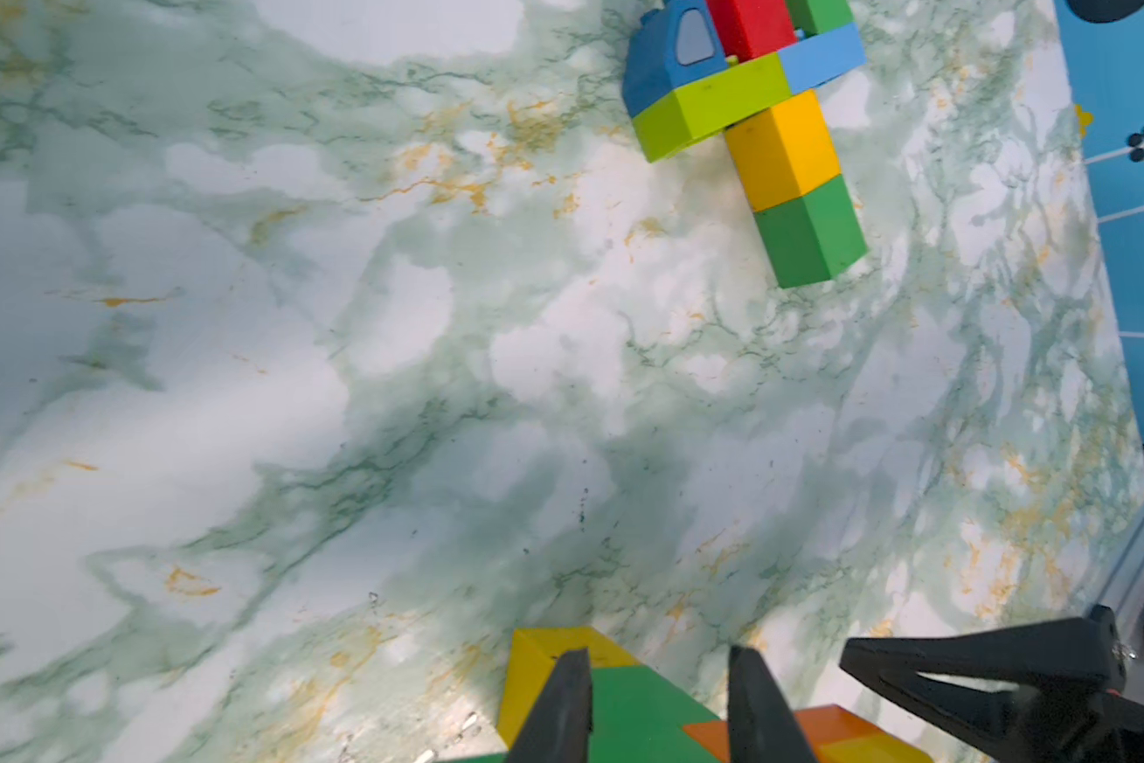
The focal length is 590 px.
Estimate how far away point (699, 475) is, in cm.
25.8
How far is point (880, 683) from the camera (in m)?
0.211
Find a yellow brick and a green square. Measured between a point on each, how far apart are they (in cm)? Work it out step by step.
Yellow brick: at (780, 145), depth ≈ 25.5 cm
Green square: at (809, 229), depth ≈ 26.3 cm
Difference across the image ≈ 3.6 cm
Depth difference = 26.3 - 25.5 = 0.8 cm
Total distance = √(difference across the image² + depth difference²) = √(3.6² + 0.8²) = 3.7 cm
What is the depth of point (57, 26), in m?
0.150
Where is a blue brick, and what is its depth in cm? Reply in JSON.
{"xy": [821, 58], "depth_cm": 27.0}
